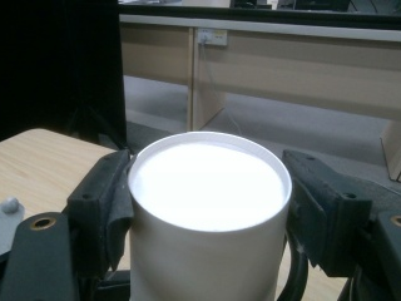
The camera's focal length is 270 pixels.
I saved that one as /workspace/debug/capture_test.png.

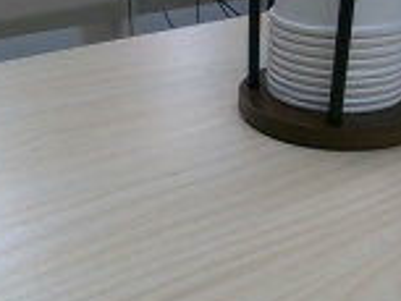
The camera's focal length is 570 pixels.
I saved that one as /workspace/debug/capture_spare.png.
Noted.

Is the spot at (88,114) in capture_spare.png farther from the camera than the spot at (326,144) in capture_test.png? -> No
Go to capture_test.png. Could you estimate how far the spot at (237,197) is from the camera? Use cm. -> 8.3 centimeters
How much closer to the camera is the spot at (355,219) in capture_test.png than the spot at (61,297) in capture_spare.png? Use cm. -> 12.2 centimeters
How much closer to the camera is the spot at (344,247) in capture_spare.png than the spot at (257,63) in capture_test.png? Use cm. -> 118.1 centimeters
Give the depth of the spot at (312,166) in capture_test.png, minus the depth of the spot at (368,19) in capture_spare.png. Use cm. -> -18.7 centimeters
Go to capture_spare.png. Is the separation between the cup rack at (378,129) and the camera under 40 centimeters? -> Yes
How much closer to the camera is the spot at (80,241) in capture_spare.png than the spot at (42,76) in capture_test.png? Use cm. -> 98.4 centimeters
